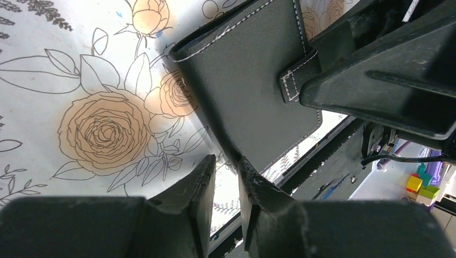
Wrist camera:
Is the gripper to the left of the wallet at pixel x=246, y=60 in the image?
Yes
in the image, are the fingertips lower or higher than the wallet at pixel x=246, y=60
Lower
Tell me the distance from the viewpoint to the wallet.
Approx. 0.118 m
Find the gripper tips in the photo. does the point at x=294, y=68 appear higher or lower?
Higher
